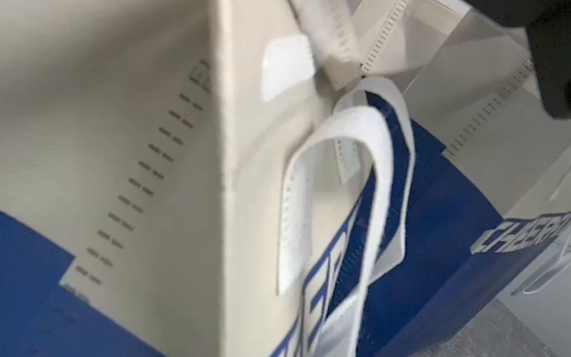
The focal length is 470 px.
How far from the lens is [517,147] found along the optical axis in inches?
12.76

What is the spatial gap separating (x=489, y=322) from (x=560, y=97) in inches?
22.51

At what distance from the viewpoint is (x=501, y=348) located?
0.608 m

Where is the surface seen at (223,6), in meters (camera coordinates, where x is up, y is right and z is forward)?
(0.028, -0.011, 0.078)

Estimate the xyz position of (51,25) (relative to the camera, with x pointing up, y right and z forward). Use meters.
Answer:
(0.027, -0.044, 0.080)

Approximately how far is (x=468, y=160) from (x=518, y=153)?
0.030 m

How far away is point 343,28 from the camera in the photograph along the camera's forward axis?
0.118m

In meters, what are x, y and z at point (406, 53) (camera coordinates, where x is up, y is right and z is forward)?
(0.107, 0.105, 0.441)

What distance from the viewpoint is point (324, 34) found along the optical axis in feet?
0.368

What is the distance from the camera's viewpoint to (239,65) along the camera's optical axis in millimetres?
83

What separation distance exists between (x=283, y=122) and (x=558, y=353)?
2.515ft

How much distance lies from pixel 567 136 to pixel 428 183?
0.087m

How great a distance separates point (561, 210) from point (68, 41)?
15.13 inches

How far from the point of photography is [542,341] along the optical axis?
29.07 inches

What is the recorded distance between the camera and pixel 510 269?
0.434 meters

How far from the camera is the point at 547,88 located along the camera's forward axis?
137 millimetres

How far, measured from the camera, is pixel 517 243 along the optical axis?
1.225 ft
